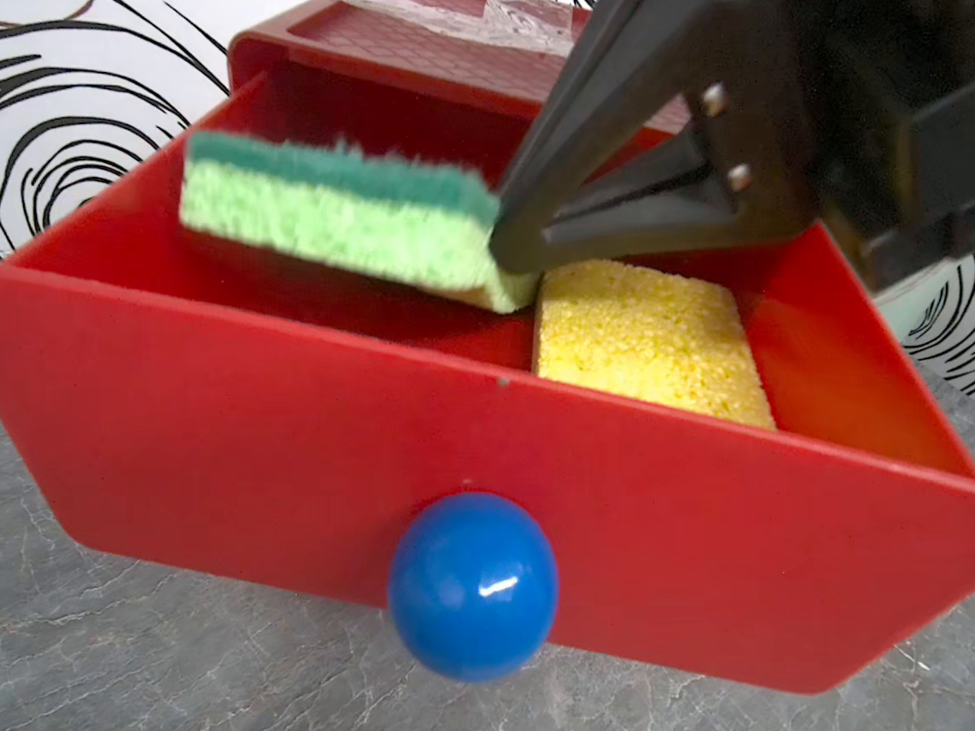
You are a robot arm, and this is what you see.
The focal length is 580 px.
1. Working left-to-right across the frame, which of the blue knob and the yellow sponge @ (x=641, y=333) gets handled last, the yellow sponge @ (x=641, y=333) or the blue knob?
the yellow sponge
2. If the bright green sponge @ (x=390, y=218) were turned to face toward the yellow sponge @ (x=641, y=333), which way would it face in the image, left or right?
right
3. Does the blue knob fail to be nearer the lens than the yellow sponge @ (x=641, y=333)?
no
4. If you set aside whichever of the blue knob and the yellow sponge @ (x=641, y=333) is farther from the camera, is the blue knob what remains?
yes
